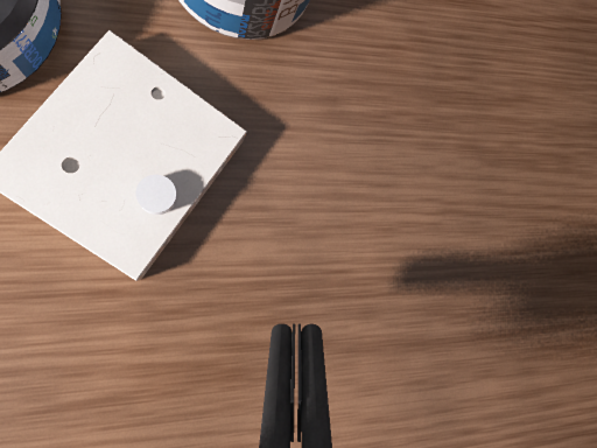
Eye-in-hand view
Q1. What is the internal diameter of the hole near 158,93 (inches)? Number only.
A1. 0.2

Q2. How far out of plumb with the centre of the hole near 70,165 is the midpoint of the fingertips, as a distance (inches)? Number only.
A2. 4.4

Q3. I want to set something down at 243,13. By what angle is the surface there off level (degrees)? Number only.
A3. 90

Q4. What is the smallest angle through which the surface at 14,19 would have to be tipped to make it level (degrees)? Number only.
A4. 44

